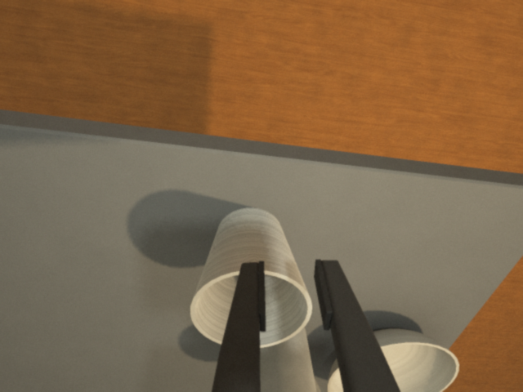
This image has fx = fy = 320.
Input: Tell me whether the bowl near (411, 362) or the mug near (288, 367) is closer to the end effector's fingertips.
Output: mug
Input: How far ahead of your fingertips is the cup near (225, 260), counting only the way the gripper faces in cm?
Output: 5.4
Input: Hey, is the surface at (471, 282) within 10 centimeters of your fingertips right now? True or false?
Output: False.
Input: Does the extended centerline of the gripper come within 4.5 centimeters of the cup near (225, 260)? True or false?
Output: False.
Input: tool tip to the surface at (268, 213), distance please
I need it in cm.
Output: 13.5
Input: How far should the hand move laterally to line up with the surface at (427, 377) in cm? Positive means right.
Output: +18.9
